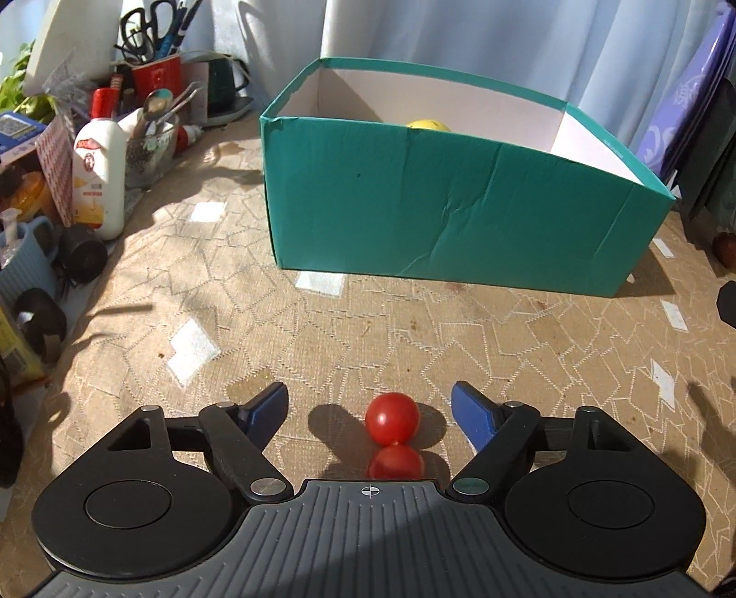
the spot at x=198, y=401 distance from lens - 17 cm
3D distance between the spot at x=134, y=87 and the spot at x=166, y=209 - 23 cm
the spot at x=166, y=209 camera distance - 27 cm
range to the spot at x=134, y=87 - 31 cm
